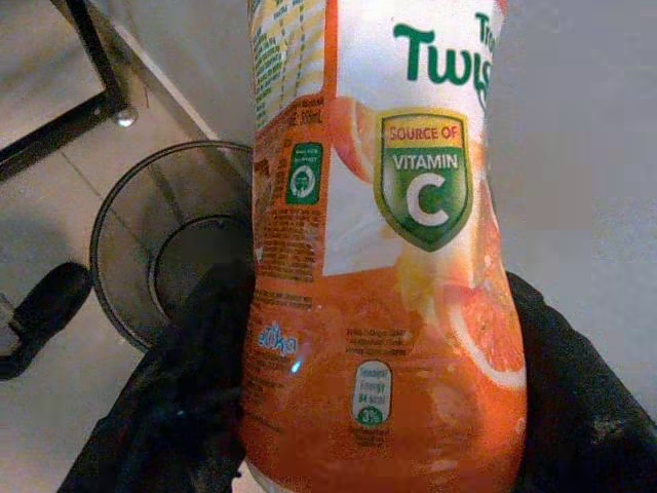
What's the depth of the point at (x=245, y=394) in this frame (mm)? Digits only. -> 69
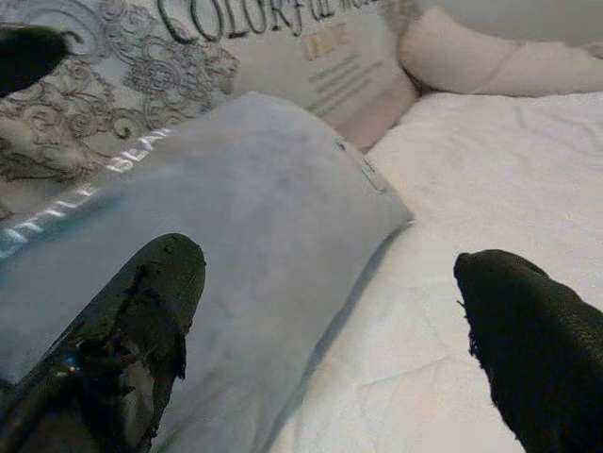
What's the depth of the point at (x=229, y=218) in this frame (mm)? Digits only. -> 279
